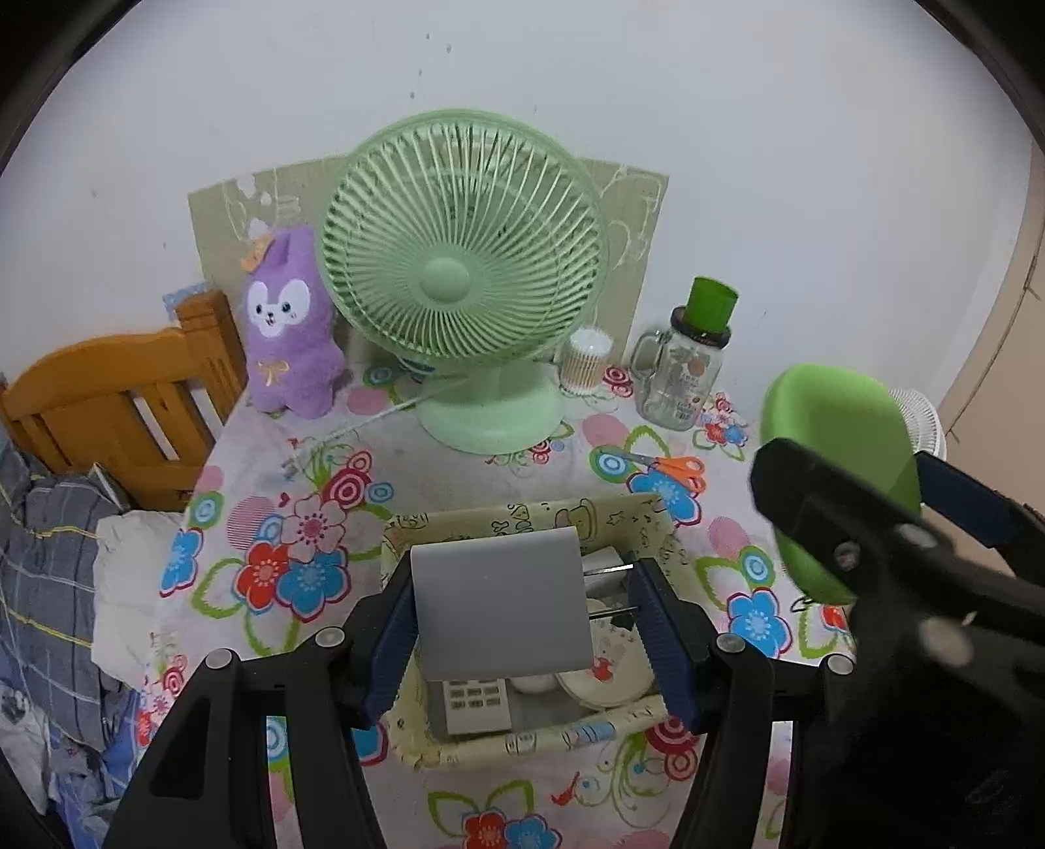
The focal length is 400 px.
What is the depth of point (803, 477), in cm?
6.8
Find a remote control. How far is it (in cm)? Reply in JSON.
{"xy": [474, 703], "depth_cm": 23.4}
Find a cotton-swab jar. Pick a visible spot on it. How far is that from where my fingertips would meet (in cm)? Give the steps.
Where the fingertips would meet: pixel (526, 561), depth ≈ 13.1 cm
Cotton-swab jar: pixel (585, 360), depth ≈ 46.9 cm
Ahead = object depth − fingertip depth = 46.9 − 13.1 = 33.8 cm
Right of the fingertips ≈ 7.0 cm
Down from the fingertips ≈ -15.1 cm
Total distance = √(ahead² + right² + down²) = √(33.8² + 7.0² + (-15.1)²) = 37.7 cm
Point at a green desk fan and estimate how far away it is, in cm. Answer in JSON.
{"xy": [464, 281], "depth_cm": 24.1}
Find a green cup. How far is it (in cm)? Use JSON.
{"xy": [711, 306], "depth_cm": 36.8}
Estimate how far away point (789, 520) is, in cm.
6.9
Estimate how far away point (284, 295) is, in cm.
35.5
